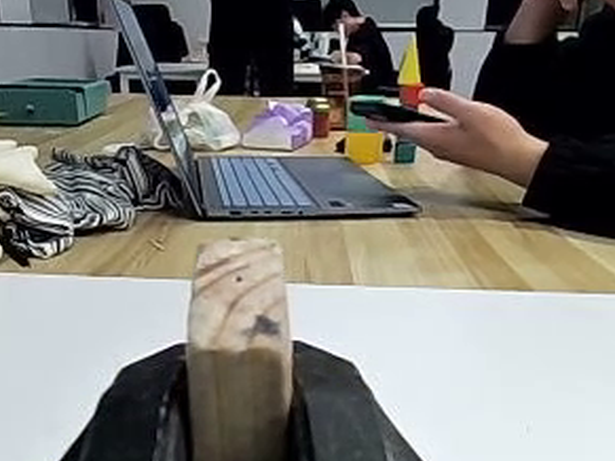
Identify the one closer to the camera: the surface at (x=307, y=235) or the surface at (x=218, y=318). The surface at (x=218, y=318).
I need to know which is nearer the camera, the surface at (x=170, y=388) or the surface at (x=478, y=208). The surface at (x=170, y=388).
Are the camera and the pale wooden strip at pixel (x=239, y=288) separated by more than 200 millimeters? Nope.
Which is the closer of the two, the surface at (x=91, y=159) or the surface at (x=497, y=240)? The surface at (x=497, y=240).
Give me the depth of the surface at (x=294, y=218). 612 millimeters.
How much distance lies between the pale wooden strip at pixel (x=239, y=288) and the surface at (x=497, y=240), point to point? 510 millimeters.
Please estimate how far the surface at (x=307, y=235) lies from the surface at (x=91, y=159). 253 millimeters.
